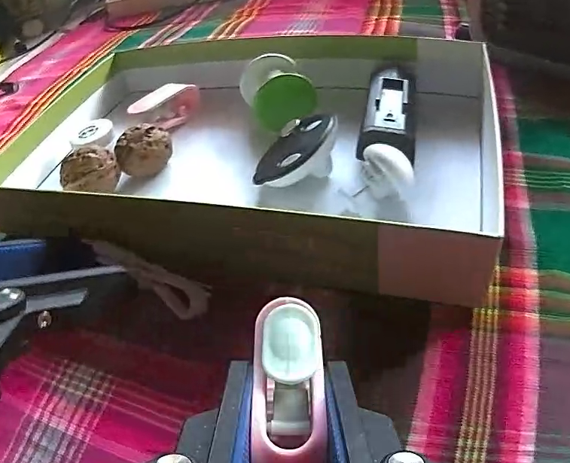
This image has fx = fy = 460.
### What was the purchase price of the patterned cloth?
The price of the cloth cannot be determined from the photo.

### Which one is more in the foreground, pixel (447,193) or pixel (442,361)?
pixel (442,361)

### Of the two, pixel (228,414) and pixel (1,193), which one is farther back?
pixel (1,193)

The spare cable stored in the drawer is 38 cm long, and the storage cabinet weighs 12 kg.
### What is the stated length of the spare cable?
38 cm

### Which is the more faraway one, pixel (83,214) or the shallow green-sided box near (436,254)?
pixel (83,214)

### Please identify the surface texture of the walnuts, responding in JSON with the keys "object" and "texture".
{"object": "walnuts", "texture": "wrinkled"}

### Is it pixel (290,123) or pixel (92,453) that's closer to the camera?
pixel (92,453)

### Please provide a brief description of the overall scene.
A shallow open box holding several small items, including two walnuts and a green disc-shaped object, rests on a colourful cloth. In the foreground, a gripper holds a pink object with a pale, rounded inset.

